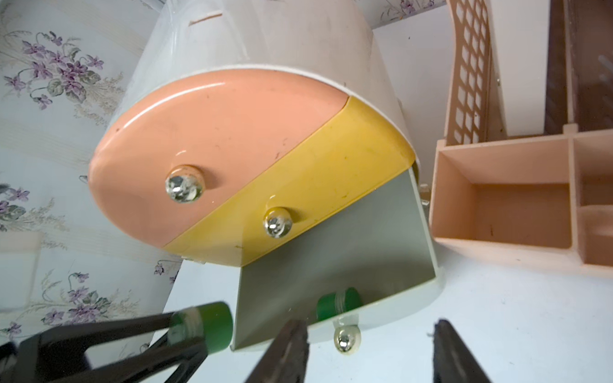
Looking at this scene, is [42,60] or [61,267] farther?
[61,267]

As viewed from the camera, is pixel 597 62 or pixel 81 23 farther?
pixel 81 23

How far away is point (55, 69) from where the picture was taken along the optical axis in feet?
1.873

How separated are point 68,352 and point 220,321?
0.253 ft

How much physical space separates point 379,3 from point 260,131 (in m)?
0.421

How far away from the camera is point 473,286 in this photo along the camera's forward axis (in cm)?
25.3

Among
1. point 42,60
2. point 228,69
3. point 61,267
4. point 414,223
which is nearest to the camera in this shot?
point 228,69

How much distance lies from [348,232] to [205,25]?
0.574ft

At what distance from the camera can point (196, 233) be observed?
0.273m

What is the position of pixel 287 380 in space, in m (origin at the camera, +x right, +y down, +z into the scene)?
(-0.004, 0.044, 0.083)

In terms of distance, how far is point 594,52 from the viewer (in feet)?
0.720

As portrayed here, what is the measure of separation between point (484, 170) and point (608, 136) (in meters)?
0.087

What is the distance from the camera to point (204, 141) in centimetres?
19.7

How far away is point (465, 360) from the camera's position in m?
0.072

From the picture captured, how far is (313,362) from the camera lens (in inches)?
14.10

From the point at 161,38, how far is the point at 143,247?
539mm

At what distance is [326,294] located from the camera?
0.882 ft

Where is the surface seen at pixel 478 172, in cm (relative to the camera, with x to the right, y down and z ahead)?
(14.1, -1.5, 22.8)

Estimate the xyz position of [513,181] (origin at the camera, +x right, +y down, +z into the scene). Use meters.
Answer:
(0.171, -0.007, 0.227)

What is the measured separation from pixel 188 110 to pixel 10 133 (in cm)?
53.4

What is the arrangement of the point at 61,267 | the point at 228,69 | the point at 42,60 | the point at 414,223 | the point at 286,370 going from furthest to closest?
the point at 61,267
the point at 42,60
the point at 414,223
the point at 228,69
the point at 286,370

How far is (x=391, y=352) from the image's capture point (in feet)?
0.962

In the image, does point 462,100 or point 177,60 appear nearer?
point 177,60
